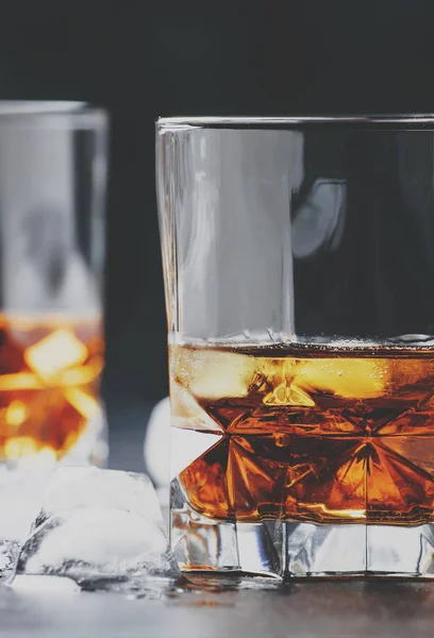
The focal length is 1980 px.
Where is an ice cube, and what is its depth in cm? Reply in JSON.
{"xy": [99, 531], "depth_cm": 40.5}
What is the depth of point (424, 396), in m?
0.411
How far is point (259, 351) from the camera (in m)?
0.410
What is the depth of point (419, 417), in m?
0.411
